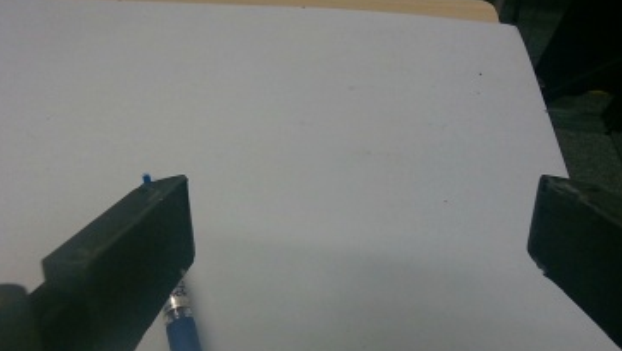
Input: how far away is the pen at pixel (185, 339) from the camera in this shot
In inches, please. No need to be exact. Format: JSON
Output: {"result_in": 6}
Input: How far does the camera sit from the spot at (432, 264) in inches? No need to be exact. Format: JSON
Output: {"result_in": 7}
Input: How far is the spot at (307, 4) from where the picture was taken in inches? No need to be exact. Format: JSON
Output: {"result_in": 16}
Input: Depth reading at the spot at (71, 0) in inches? No need to be exact. Format: JSON
Output: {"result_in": 16}
Input: Tell me: the spot at (394, 240) or the spot at (346, 124), which is nearer the camera? Format: JSON
Output: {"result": "spot at (394, 240)"}
Input: Has the spot at (72, 199) got more than 13 in of space between it and the camera? Format: JSON
Output: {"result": false}
